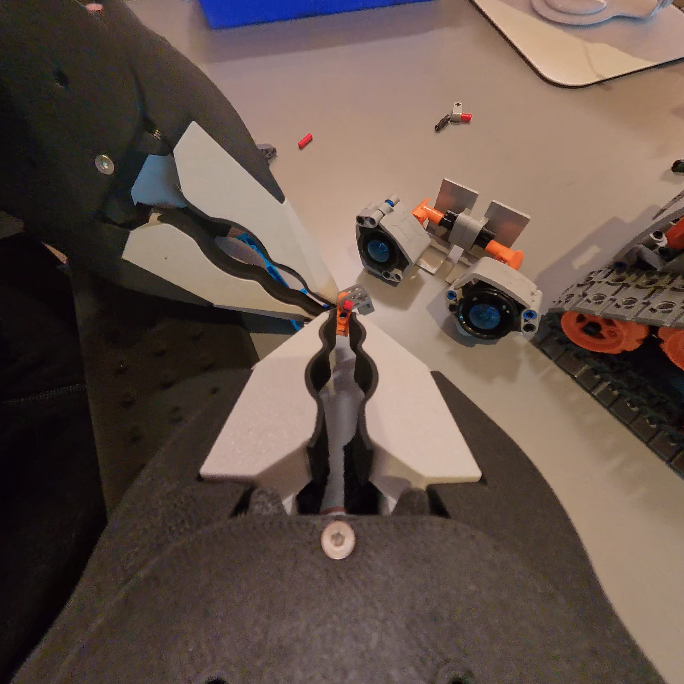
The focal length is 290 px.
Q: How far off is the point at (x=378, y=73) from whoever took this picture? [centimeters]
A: It's roughly 29 centimeters from the lens.
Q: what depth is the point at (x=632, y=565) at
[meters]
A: The depth is 0.14 meters.
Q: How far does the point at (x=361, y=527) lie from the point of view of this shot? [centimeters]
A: I'd estimate 5 centimeters.
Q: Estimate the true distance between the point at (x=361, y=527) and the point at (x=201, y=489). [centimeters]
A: Around 3 centimeters, point to point.
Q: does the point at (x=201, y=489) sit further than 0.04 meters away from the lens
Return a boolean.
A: true
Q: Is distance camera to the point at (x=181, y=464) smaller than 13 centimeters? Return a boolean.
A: true
